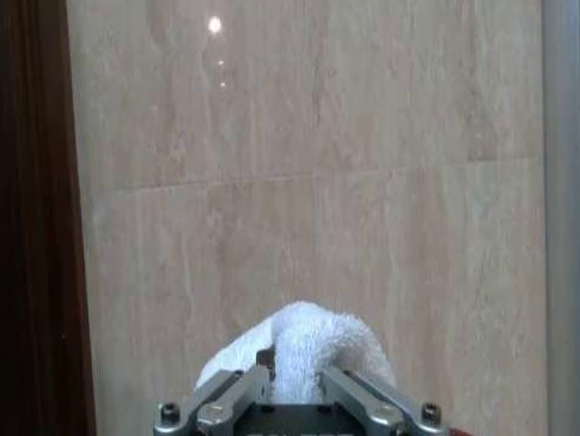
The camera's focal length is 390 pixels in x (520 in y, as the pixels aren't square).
Give me the depth of pixel (x=116, y=161).
39.7 cm
What's the camera depth reading for pixel (x=539, y=92)?
44.1 cm
Judge whether pixel (x=457, y=301) lies more than 100 cm away from the camera. True or false?
false
Distance, pixel (x=77, y=8) to pixel (x=539, y=92)?
49.8 cm
Is pixel (x=151, y=80) less than 58 cm from the camera? True or false?
true
